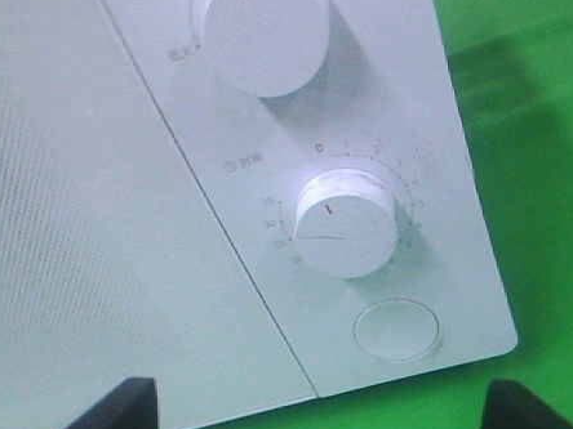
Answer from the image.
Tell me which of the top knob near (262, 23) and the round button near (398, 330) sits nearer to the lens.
the top knob
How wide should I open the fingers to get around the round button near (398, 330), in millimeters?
35 millimeters
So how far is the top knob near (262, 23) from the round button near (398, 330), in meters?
0.136 meters
